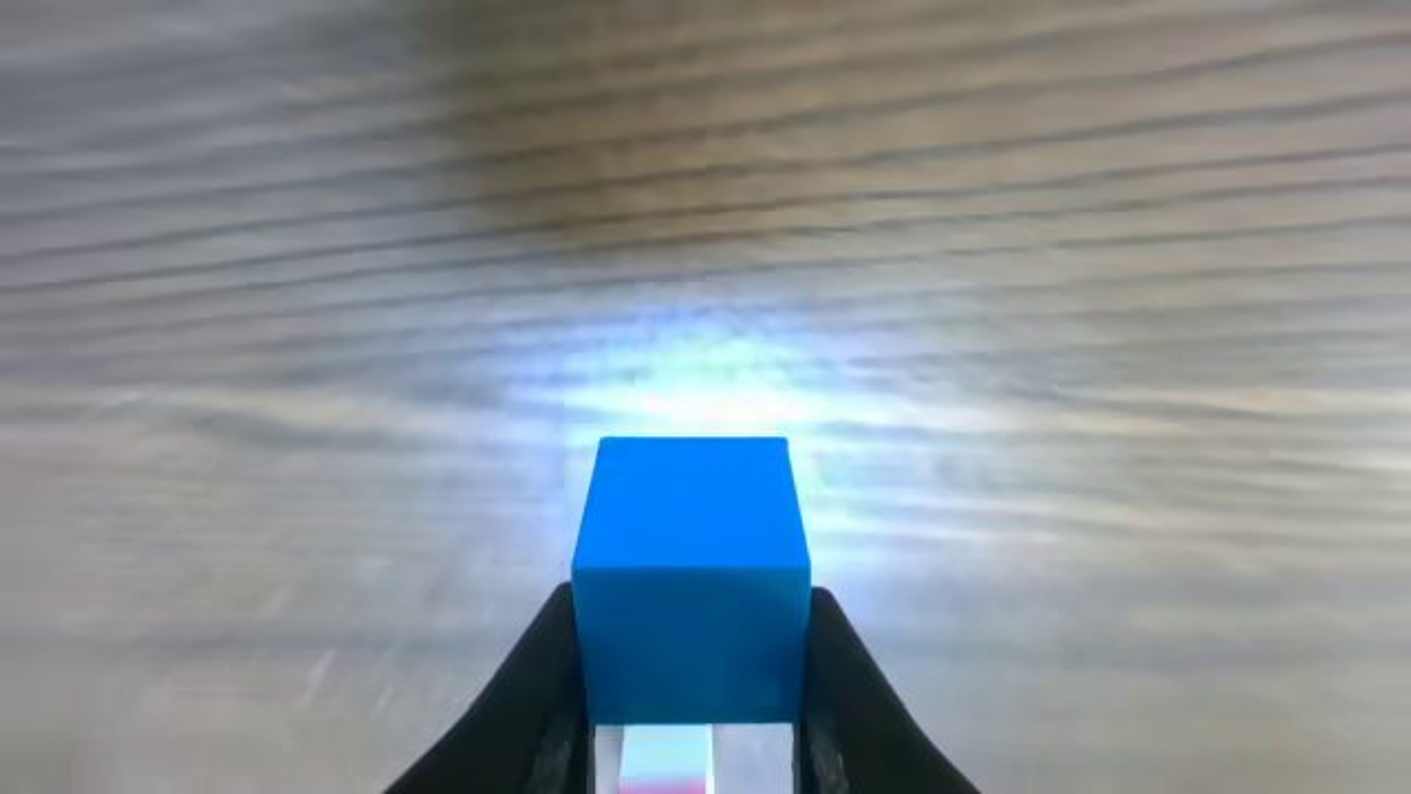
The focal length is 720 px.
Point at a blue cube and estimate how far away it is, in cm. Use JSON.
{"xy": [693, 583], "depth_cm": 7.7}
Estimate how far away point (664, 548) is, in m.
0.079
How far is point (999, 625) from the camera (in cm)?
20.9
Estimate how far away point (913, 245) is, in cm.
17.3
